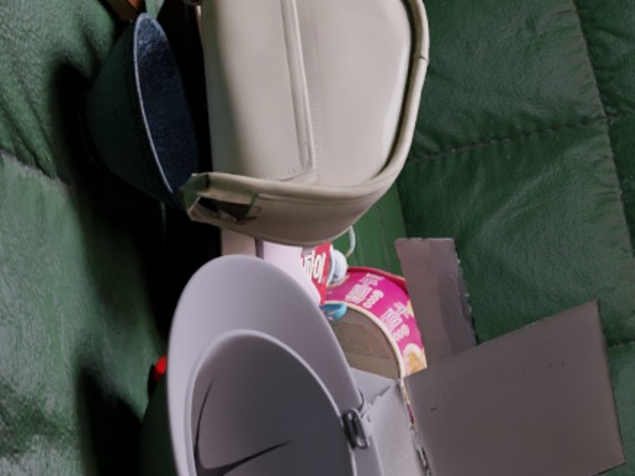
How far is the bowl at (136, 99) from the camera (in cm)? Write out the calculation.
Edges: (131, 25), (181, 210)
True span: about 13.0 cm
Span in pixels = sqrt((181 - 131)^2 + (210 - 25)^2) = 192 px
Focal length: about 1340 px
Distance from the camera = focal length * true span / span in pixels = 1340 * 13.0 / 192 = 90.7 cm
